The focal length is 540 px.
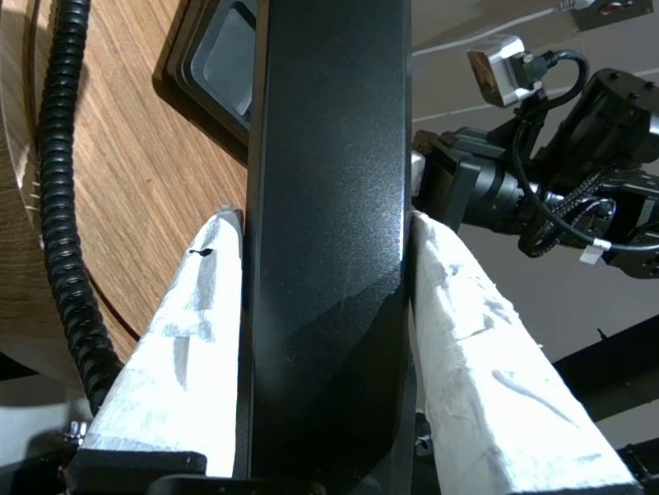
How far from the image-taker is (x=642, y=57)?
894mm

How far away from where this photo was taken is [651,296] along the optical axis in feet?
2.862

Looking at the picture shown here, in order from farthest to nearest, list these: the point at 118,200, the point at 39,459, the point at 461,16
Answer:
1. the point at 461,16
2. the point at 39,459
3. the point at 118,200

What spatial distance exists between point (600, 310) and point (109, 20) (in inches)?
33.76

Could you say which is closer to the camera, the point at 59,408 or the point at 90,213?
the point at 90,213

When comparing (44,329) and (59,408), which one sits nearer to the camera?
(44,329)

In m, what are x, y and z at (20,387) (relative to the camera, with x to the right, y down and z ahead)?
(-0.320, 0.145, 0.529)

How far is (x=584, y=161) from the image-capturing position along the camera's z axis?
38.9 cm

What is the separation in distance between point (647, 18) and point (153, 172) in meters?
0.768

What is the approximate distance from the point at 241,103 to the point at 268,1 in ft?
0.785

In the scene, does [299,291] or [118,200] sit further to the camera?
[118,200]

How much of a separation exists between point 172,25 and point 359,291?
0.283 m

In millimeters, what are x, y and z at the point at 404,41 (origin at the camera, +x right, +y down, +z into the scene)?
(14, -40, 108)

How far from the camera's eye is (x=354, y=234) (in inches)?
3.89

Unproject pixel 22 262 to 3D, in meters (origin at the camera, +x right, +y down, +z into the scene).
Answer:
(-0.153, 0.007, 0.256)

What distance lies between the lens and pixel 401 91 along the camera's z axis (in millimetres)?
105

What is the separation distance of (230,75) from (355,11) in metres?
0.237

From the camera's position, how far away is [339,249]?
0.098 metres

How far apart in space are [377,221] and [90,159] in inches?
8.98

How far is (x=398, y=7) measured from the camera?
108 mm

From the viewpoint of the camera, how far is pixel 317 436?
0.306 ft

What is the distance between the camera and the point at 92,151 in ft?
0.915

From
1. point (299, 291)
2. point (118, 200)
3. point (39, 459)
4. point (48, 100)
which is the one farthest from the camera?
point (39, 459)
